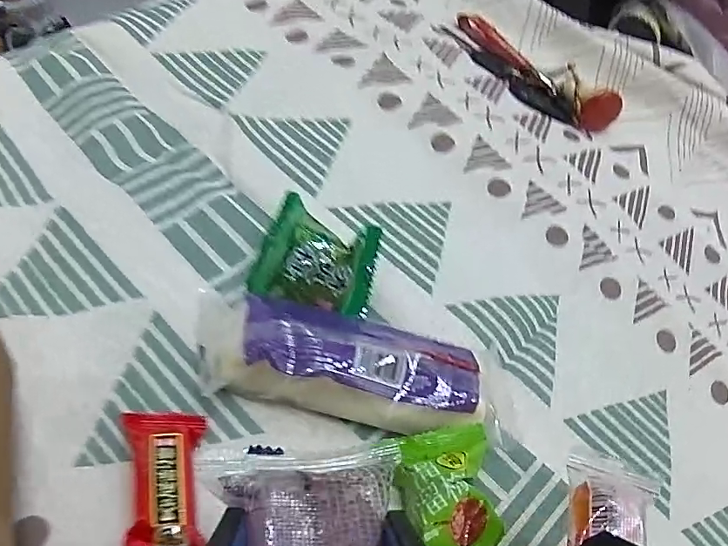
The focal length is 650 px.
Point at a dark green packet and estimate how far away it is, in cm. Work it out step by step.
Pixel: (319, 260)
Edge pixels: (262, 238), (372, 283)
Size in the image = √((372 - 262)² + (283 - 238)²) = 119 px
Real size ≈ 5.4 cm
Depth = focal length · real size / size in the image = 650 · 5.4 / 119 = 29.5 cm
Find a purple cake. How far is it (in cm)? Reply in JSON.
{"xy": [310, 539], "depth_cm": 13.7}
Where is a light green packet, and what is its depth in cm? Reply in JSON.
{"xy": [445, 495], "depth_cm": 23.6}
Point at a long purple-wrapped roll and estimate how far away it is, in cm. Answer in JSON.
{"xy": [345, 369], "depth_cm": 25.5}
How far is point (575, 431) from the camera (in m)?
0.293
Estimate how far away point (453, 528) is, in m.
0.234
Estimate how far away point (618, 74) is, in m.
0.480
